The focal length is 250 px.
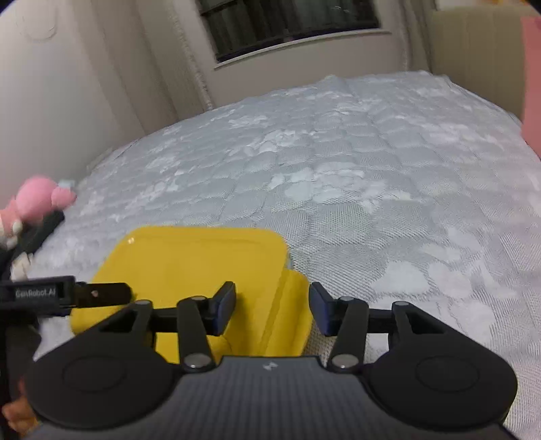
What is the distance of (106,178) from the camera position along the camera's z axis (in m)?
0.887

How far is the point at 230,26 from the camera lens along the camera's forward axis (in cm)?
158.5

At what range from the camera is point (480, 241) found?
0.193m

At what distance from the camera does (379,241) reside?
0.244m

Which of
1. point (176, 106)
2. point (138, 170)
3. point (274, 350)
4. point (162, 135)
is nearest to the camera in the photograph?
point (274, 350)

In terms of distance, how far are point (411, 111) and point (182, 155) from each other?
634 millimetres

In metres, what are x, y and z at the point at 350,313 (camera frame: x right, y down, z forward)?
(0.028, 0.030, 0.083)

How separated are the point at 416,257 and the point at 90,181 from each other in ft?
4.324

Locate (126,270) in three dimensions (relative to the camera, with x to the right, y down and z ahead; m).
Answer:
(-0.137, 0.039, 0.210)

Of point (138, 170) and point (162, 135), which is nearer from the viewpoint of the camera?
point (138, 170)

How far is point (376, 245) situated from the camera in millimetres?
241

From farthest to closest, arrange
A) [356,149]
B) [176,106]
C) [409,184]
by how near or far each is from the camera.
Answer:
1. [176,106]
2. [356,149]
3. [409,184]

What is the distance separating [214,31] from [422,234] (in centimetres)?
228.8

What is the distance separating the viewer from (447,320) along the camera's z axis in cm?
15.6

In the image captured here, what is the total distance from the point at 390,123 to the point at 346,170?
217 millimetres

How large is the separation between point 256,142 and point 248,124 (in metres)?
0.199

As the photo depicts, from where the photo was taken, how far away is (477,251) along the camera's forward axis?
0.188 m

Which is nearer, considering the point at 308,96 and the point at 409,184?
the point at 409,184

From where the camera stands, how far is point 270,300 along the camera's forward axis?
143 mm

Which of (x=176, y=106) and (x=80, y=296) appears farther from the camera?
(x=176, y=106)

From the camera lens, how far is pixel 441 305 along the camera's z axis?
0.551 feet

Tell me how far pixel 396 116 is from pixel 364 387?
1.903 ft

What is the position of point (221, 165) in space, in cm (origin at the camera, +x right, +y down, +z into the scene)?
(-10.6, -13.7, 52.4)
